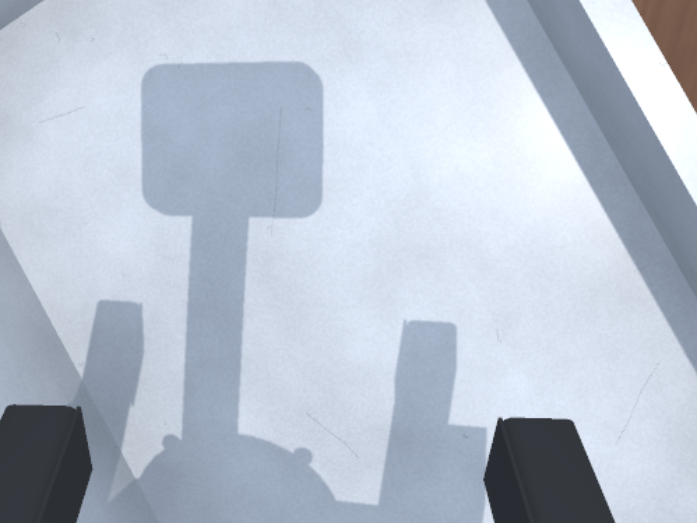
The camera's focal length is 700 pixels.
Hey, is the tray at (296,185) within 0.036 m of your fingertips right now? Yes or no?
no
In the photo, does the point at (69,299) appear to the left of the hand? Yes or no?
yes
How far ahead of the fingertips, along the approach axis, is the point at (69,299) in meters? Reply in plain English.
Close to 0.079 m.
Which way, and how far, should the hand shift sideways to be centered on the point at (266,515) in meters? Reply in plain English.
0.007 m to the left to line up with the point at (266,515).
